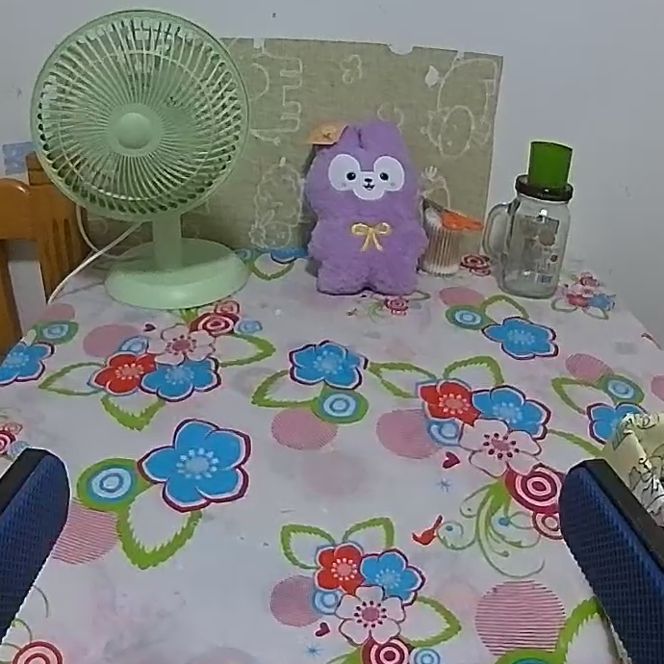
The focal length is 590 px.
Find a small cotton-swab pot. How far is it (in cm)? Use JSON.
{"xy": [445, 240], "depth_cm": 73.3}
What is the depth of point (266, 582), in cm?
33.3
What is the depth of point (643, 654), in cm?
6.8
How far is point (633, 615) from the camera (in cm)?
7.5
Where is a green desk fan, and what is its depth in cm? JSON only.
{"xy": [151, 153], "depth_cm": 53.3}
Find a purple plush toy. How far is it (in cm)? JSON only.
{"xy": [365, 211], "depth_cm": 67.8}
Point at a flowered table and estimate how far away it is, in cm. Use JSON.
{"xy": [286, 480], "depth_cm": 41.6}
